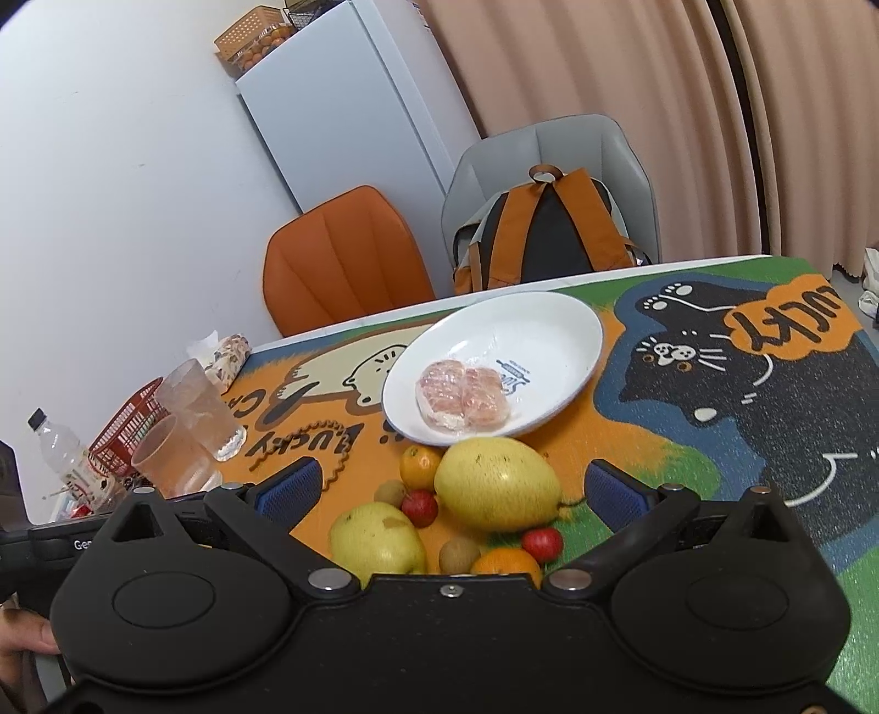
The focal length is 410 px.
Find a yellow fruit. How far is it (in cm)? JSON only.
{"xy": [493, 481], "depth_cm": 23.2}
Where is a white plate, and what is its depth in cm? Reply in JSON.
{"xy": [541, 340], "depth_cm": 40.0}
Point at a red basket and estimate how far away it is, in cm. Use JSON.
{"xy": [111, 452], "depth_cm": 50.9}
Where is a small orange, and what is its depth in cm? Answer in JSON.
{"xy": [501, 561], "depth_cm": 20.5}
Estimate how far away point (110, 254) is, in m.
0.69
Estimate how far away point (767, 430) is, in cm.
22.4
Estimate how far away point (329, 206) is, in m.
1.14
